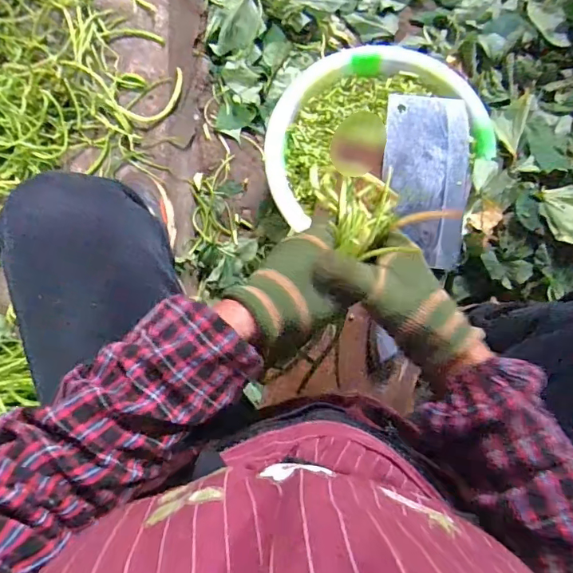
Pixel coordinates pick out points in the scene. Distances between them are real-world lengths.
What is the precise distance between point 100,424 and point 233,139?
0.635 metres

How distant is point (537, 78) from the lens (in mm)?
736

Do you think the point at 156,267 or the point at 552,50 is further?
the point at 552,50

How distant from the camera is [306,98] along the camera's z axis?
74.1 cm

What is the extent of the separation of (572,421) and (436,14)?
0.732 m

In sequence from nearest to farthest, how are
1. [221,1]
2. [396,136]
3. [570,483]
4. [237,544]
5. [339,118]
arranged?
[237,544], [570,483], [396,136], [339,118], [221,1]

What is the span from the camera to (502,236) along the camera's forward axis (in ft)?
2.256

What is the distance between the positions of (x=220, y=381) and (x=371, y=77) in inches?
23.62

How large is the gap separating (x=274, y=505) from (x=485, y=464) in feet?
0.596

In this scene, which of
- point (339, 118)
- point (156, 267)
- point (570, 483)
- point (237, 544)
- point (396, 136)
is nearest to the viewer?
point (237, 544)

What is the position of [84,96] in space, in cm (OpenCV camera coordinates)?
(-31.4, -29.6, 75.2)

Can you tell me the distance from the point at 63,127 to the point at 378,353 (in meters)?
0.594

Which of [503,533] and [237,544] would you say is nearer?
[237,544]

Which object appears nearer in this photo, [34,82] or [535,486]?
[535,486]

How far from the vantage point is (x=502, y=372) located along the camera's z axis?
0.318 metres

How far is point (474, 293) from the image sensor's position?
742 mm

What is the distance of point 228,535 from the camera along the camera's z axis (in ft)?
0.596

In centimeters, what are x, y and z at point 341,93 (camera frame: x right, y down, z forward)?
(8.3, -29.4, 73.9)

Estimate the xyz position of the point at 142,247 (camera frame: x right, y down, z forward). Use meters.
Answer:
(-0.110, -0.030, 0.370)

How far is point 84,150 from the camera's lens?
2.521ft

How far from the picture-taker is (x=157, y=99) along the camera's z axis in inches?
30.40

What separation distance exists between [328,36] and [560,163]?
0.433 m

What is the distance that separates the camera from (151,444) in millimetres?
292
